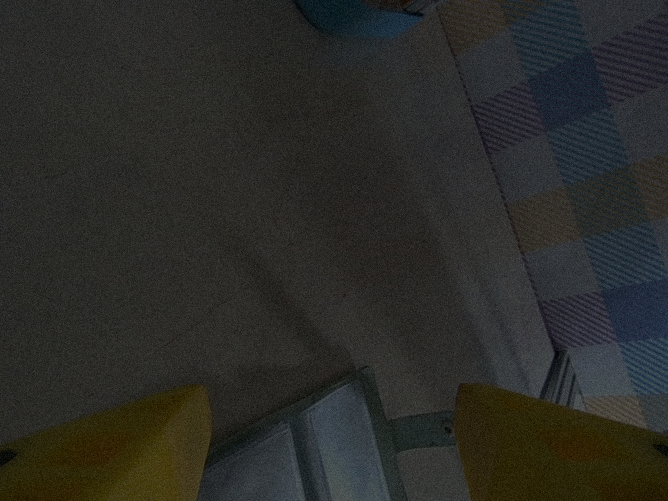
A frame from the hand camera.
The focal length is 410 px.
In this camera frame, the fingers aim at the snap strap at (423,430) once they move down.
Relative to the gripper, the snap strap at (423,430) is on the right.
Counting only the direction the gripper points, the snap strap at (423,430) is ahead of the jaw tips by 12 cm.
